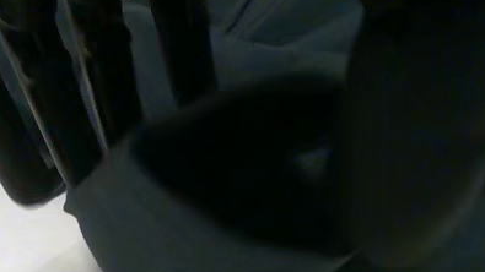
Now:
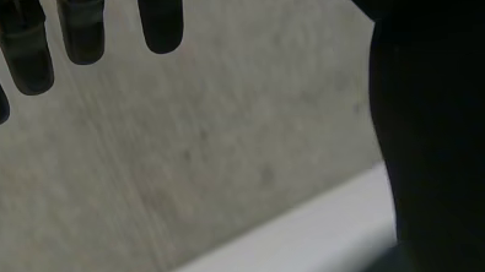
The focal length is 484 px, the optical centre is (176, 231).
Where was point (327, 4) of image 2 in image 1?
out of view
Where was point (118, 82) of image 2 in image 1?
out of view
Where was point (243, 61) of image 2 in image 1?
out of view
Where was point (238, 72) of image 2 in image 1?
out of view
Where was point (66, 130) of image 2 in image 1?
out of view
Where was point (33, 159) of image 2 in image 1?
out of view
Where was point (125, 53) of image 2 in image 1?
out of view
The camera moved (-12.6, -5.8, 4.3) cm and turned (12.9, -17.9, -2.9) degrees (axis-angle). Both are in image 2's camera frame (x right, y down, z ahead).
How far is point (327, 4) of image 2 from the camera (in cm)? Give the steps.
In image 1: out of view, so can't triangulate
Estimated depth ≈ 76.3 cm
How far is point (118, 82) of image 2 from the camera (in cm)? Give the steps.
In image 1: out of view, so can't triangulate
Estimated depth ≈ 67.0 cm
